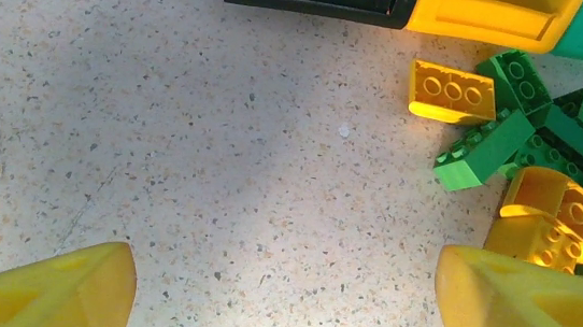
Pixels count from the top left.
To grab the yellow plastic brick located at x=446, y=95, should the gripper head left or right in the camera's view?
right
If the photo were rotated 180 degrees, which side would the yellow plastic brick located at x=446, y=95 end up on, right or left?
left
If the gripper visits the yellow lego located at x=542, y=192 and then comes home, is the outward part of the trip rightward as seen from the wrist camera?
yes
